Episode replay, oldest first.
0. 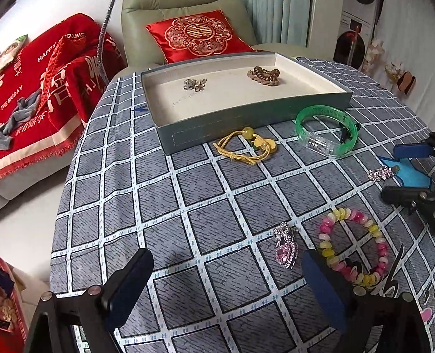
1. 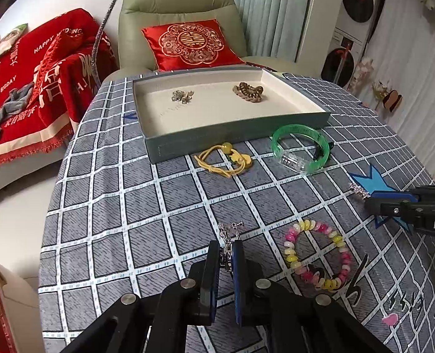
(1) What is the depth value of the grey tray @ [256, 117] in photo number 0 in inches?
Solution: Roughly 7.9 inches
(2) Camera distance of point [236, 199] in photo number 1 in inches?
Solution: Roughly 7.1 inches
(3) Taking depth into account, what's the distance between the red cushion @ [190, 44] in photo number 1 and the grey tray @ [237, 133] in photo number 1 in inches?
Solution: Roughly 31.0 inches
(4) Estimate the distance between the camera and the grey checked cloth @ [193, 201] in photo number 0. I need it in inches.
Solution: Roughly 6.1 inches
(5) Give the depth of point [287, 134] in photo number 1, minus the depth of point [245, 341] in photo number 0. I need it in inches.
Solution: 7.2 inches
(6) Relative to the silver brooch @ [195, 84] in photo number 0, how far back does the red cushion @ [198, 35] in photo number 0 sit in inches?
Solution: Roughly 16.5 inches
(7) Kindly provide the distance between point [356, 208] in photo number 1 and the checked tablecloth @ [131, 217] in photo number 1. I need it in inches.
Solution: Roughly 9.7 inches
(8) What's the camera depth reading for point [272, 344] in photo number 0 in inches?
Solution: Roughly 3.2 inches
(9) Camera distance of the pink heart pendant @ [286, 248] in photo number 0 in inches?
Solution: Roughly 4.6 inches
